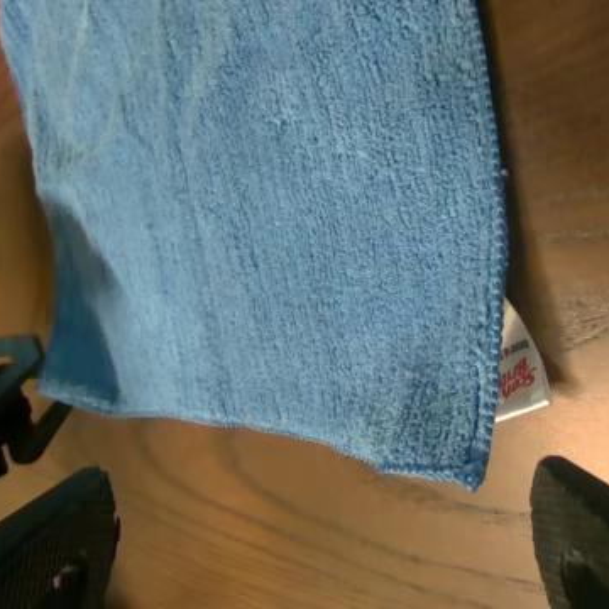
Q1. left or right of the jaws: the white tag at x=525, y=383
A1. right

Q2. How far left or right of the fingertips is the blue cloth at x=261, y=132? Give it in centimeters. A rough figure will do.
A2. left: 2 centimeters

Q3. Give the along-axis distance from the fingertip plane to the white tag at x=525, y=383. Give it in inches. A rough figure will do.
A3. 2 inches

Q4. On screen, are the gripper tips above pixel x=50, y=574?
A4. yes

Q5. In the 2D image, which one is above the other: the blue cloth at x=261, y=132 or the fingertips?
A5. the blue cloth at x=261, y=132

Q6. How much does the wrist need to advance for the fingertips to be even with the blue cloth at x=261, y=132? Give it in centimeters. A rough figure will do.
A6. 13 centimeters

